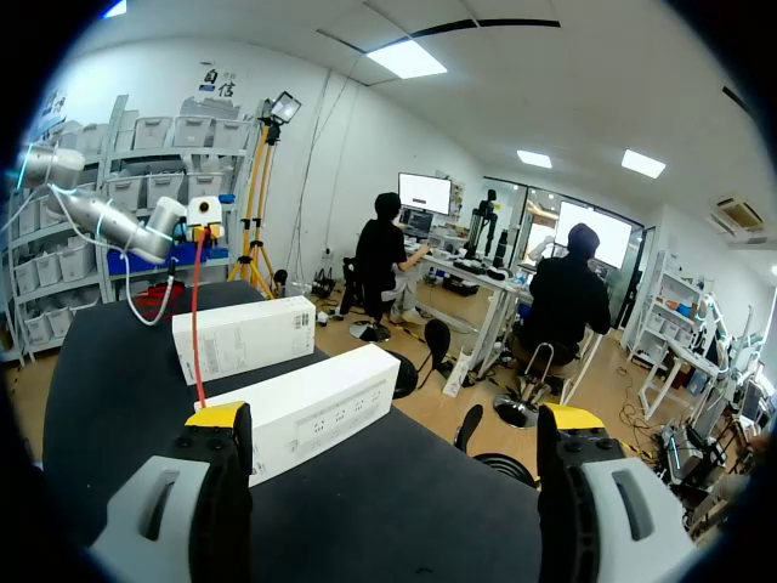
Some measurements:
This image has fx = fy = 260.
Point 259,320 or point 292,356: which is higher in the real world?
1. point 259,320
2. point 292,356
1. point 259,320
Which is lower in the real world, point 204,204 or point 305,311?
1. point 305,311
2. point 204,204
1. point 305,311
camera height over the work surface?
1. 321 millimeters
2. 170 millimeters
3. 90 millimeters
1. 321 millimeters
